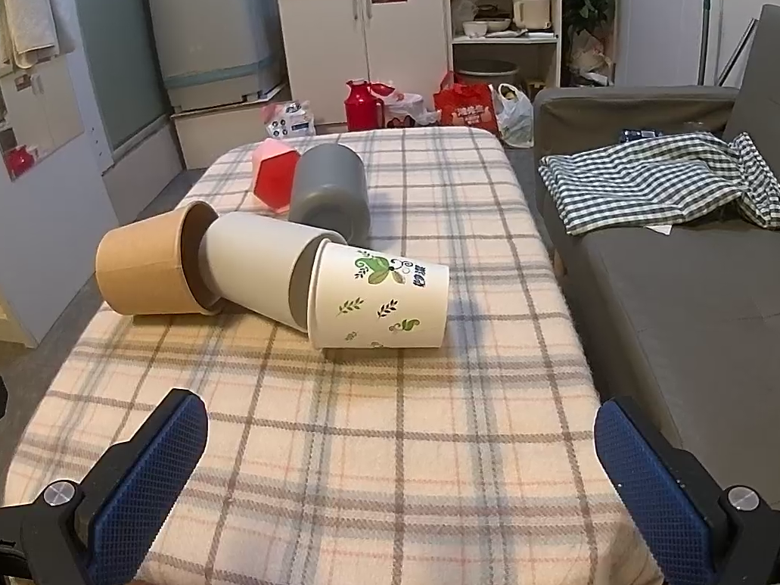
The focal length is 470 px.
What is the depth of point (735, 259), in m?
0.655
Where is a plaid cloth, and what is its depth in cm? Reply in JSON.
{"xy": [669, 177], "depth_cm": 80.2}
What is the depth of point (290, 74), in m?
1.855
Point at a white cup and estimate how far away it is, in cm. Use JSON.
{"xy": [367, 297], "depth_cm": 26.7}
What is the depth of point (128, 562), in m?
0.061
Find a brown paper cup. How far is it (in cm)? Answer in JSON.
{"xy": [148, 269], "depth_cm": 29.5}
